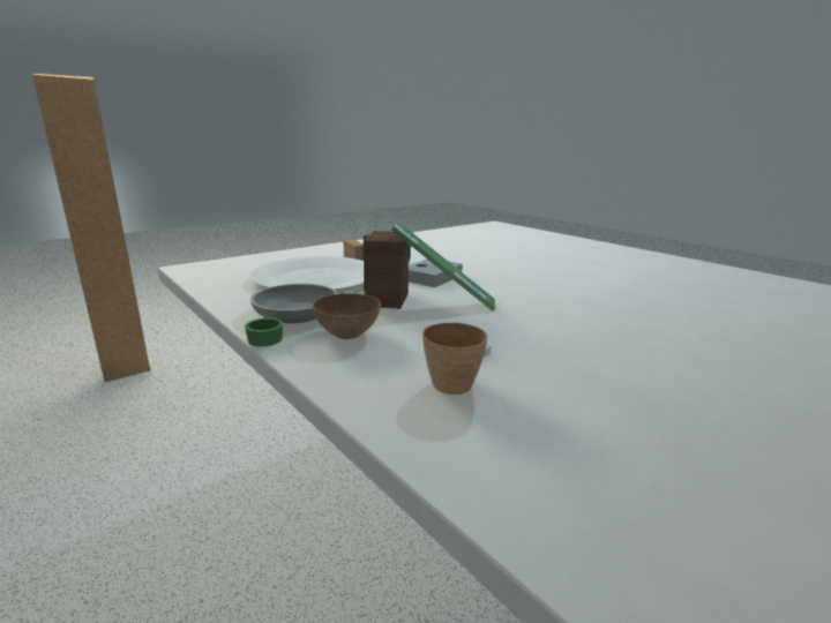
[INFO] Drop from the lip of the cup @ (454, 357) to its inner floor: 5.7cm
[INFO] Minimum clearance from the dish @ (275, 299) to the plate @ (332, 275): 0.8cm
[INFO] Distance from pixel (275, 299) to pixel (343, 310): 14.1cm
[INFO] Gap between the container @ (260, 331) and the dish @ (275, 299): 1.3cm
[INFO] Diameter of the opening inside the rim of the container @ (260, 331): 4.1cm
